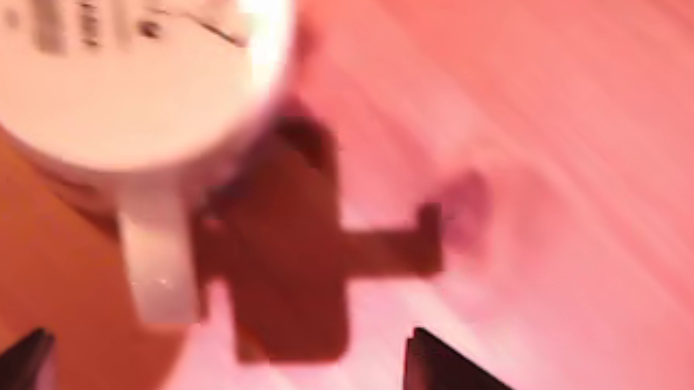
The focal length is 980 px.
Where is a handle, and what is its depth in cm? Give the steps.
Position in the image: (154, 220)
Endpoints: (125, 259), (191, 251)
Size in pixels = √((191 - 125)² + (259 - 251)²) = 66 px
Real size ≈ 1.5 cm
Depth = focal length × real size / size in pixels = 980 × 1.5 / 66 = 22.3 cm
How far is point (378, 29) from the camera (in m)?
0.285
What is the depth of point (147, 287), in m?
0.221
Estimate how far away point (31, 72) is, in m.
0.202
